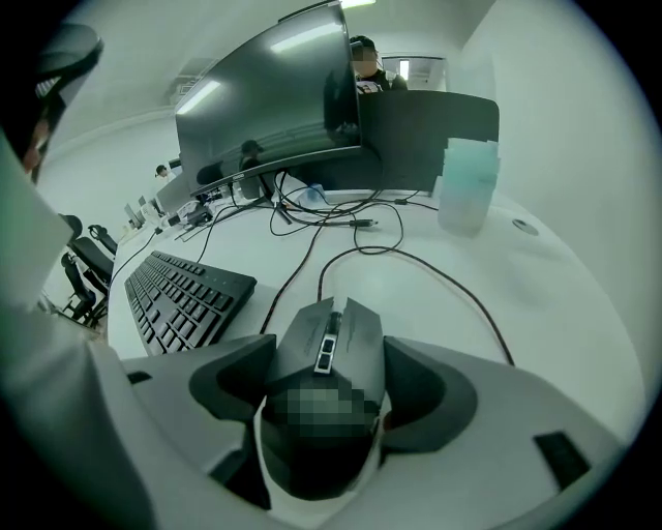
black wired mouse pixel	(336, 321)
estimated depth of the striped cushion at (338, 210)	Not found.
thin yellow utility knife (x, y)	Not visible.
